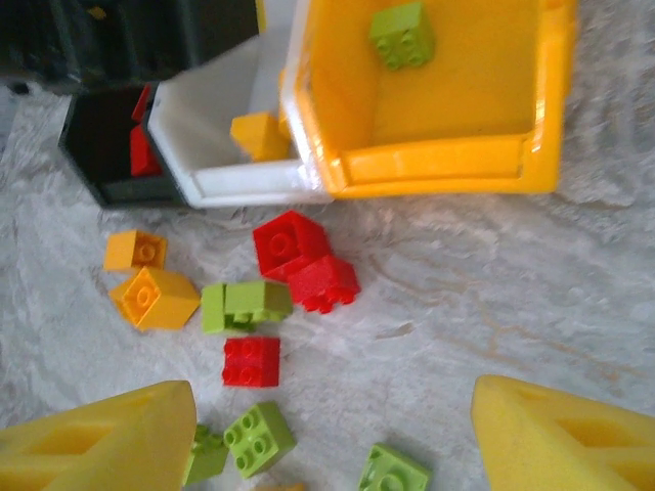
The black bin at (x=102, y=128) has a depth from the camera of 35 cm.
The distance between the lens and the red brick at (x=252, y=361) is 25 cm.
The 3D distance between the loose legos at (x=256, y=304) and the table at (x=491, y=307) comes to 14 cm.
